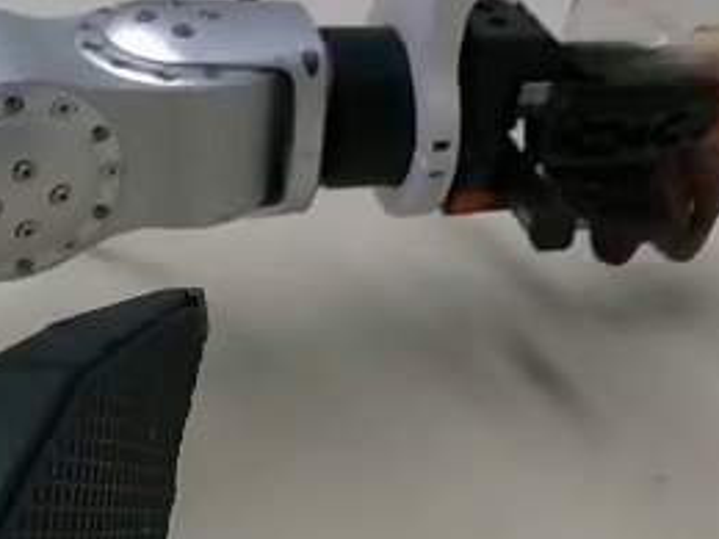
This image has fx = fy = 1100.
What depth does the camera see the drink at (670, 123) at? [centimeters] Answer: Maybe 31.8 cm.
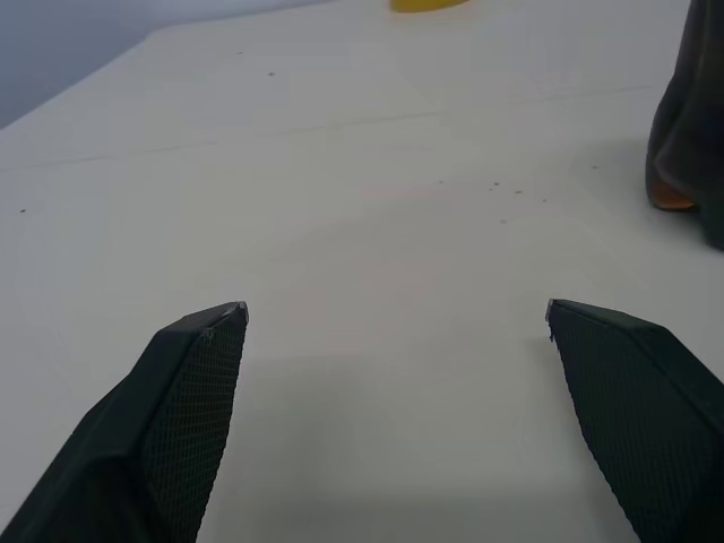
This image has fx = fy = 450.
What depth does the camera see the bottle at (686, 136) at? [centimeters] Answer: Maybe 13.4 cm.
